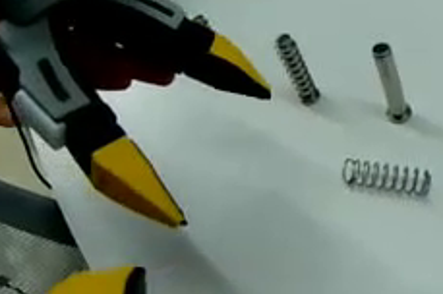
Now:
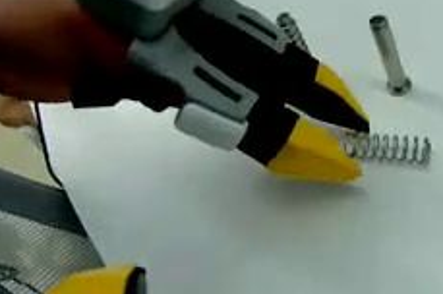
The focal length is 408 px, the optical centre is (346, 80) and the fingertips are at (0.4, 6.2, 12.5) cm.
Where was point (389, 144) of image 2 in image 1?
[389, 173]
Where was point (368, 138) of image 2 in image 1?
[368, 165]
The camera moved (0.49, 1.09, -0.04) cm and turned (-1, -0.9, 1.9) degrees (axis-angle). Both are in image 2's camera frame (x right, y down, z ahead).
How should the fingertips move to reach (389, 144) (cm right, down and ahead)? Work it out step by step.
In image 1: (389, 173)
Lens distortion: too large to triangulate
Depth: about 23.8 cm
Right of the camera = (x - centre x) * depth / focal length = (389 - 346) * 23.8 / 408 = 2.5 cm
Down from the camera = (y - centre y) * depth / focal length = (144 - 80) * 23.8 / 408 = 3.7 cm
Offset = (right, down, depth) - fingertips = (2.5, 3.7, 23.8) - (0.4, 6.2, 12.5) = (2.1, -2.5, 11.3) cm
If I closed now, would that point be between the fingertips? no
